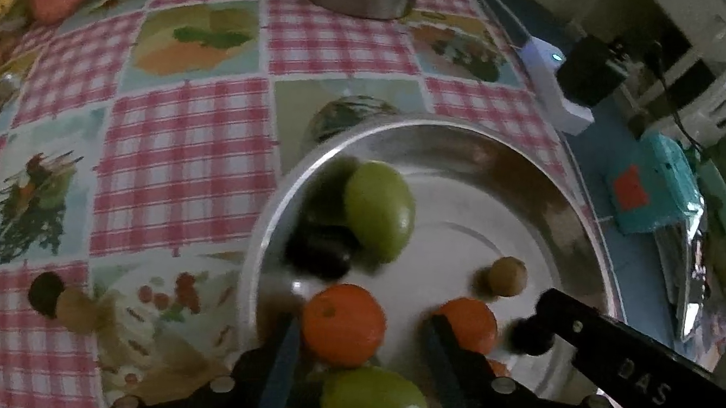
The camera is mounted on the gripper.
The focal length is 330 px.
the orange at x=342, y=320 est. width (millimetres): 37
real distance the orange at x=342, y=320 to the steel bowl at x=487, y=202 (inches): 5.3
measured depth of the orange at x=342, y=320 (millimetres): 143
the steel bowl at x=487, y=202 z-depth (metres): 0.218
